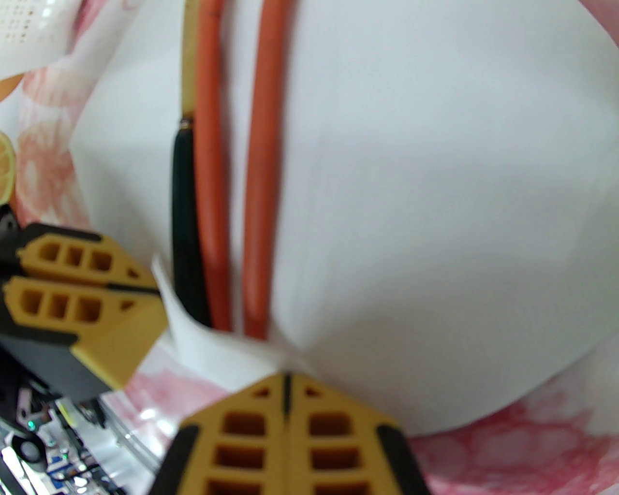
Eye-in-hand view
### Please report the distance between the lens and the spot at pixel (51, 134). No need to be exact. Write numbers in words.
Twenty-one centimetres.

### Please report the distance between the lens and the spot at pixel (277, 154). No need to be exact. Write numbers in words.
Eight centimetres.

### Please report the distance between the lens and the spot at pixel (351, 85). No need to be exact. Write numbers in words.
Seven centimetres.

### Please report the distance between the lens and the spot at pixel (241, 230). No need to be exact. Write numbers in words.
Nine centimetres.

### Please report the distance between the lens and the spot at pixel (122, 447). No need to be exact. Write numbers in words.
Twenty-seven centimetres.

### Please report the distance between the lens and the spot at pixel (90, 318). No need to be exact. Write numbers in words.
Ten centimetres.

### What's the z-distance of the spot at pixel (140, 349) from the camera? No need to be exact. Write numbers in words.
Ten centimetres.

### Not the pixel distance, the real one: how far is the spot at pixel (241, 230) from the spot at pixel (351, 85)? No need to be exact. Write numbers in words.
Five centimetres.

